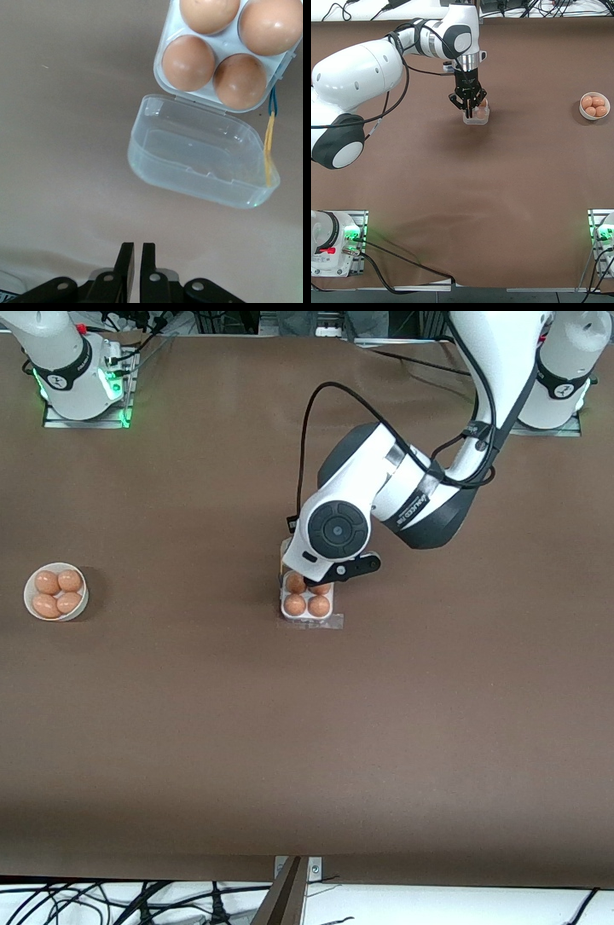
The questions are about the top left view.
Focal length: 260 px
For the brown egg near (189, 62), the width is 4.3cm.
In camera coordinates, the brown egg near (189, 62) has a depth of 19.9cm.
